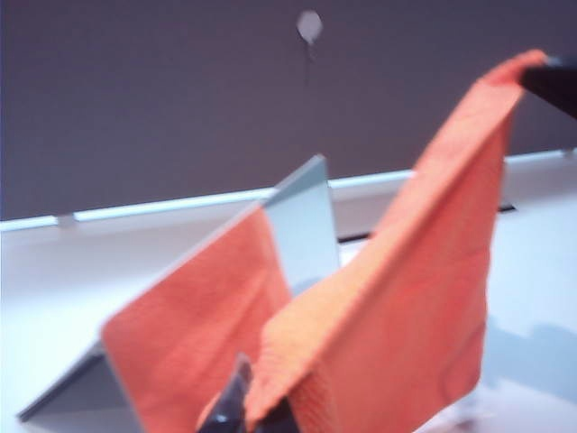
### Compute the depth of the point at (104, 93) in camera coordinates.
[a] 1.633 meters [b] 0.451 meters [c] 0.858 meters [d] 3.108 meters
[b]

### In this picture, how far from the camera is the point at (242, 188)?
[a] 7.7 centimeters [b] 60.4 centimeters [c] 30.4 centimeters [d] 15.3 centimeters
[b]

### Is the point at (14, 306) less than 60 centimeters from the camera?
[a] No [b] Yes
[b]

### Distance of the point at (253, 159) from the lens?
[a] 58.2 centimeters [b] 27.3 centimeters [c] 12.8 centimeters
[a]

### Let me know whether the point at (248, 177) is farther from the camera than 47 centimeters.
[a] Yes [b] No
[a]

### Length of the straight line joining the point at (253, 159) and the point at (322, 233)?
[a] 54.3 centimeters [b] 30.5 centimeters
[b]

